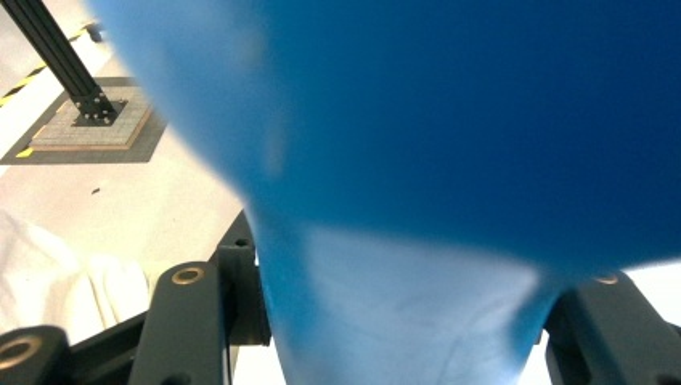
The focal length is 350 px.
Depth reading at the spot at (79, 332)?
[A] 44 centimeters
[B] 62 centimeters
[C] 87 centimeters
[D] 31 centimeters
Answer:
D
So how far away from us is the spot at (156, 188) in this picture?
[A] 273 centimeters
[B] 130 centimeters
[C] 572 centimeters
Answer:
B
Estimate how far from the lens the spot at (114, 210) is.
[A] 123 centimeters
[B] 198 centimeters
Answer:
A
